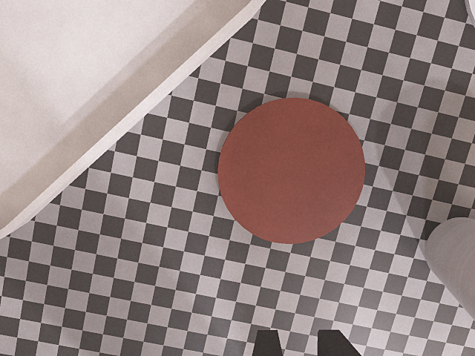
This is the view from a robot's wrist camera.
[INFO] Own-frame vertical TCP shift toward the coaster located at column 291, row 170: up
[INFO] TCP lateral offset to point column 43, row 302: left by 0.15 m
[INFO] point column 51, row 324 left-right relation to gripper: left
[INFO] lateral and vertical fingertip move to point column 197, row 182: left by 0.04 m, then up by 0.03 m
